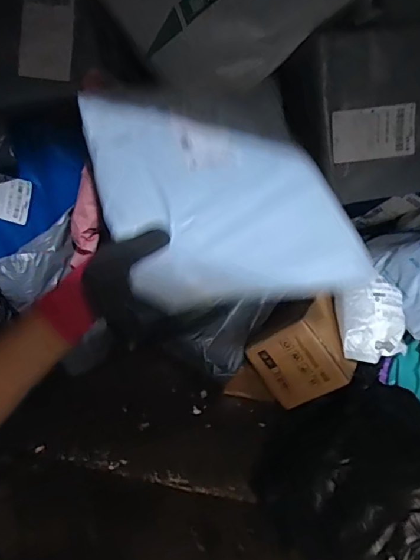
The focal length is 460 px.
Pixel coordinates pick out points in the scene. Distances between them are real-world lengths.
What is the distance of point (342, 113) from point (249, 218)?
11.41 inches

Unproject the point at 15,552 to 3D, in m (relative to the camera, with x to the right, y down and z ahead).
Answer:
(-0.217, 0.303, 0.516)

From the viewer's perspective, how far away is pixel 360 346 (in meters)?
0.643

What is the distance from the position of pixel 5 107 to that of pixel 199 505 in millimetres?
635

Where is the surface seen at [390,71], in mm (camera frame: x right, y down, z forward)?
(262, -304, 664)

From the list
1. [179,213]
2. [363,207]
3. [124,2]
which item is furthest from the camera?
[363,207]

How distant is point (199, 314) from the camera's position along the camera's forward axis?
2.056ft

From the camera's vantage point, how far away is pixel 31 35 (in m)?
0.672

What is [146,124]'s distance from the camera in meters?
0.561

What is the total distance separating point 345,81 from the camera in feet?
2.134

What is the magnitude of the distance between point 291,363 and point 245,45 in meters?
0.453

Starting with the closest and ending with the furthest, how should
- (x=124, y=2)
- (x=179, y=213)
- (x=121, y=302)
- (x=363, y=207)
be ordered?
(x=179, y=213) < (x=121, y=302) < (x=124, y=2) < (x=363, y=207)

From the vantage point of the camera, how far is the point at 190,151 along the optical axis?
0.549 meters

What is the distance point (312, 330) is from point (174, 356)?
0.258 m

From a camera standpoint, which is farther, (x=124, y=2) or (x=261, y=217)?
(x=124, y=2)

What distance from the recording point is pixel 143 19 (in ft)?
2.391

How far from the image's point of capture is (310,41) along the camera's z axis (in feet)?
2.061

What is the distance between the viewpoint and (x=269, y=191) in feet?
1.752

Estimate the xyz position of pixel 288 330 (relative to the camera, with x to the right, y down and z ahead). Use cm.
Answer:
(10.6, 6.7, 63.1)

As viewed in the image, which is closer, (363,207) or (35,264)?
(35,264)

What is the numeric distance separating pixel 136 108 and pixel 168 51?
0.121 m

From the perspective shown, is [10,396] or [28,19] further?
[28,19]

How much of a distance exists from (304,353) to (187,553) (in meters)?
0.284
